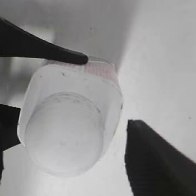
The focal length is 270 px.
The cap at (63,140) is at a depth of 132 mm.
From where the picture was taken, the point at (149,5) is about 232 mm away.
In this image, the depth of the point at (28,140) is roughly 135 mm.
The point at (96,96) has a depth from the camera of 151 mm.
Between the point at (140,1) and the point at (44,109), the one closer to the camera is the point at (44,109).
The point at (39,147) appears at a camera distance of 133 mm.
